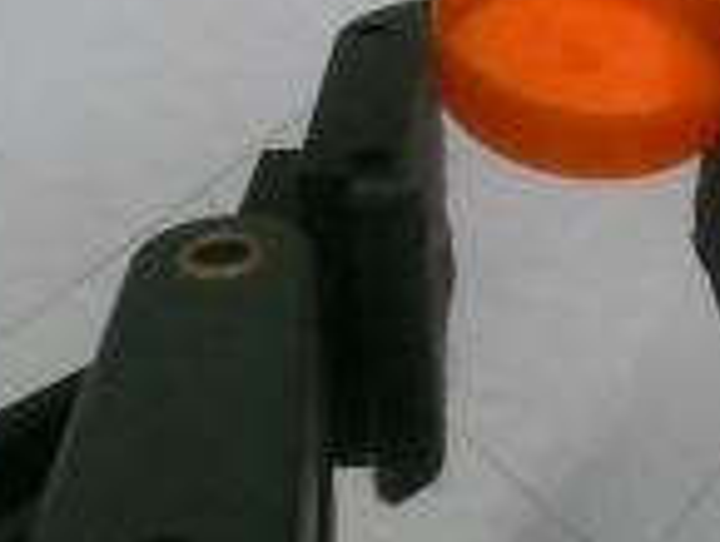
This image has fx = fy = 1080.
(1) When you look at this picture and think about how far things are from the camera, which would you say is nearer, the point at (27, 62) or the orange cap located at (593, 52)? Answer in a sentence.
Solution: Of the point at (27, 62) and the orange cap located at (593, 52), the lower depth value goes to the orange cap located at (593, 52).
(2) how about the point at (17, 121), is it farther than 10 inches from the camera
Reply YES or NO.
Solution: NO
(3) How much extra distance from the camera does the point at (633, 121) have compared with the point at (295, 445)? Answer in a sentence.
Solution: Depth-wise, the point at (633, 121) exceeds the point at (295, 445) by 1.3 inches.
(4) What's the z-distance of the point at (568, 216) from the camera? Answer in a sentence.
Solution: The estimated depth of the point at (568, 216) from the camera is 7.0 inches.
(5) Where along the depth axis is the point at (101, 410), counting from the camera? Answer in a sentence.
Solution: The range from the camera to the point at (101, 410) is 2.6 inches.
(6) Find the depth of the point at (369, 271). Answer in a sentence.
Solution: The image puts the point at (369, 271) at a depth of 3.3 inches.
(7) Measure how far the orange cap located at (593, 52) and the point at (568, 216) are from each other. Answer in a sentence.
Solution: The straight-line distance between the orange cap located at (593, 52) and the point at (568, 216) is 2.9 inches.
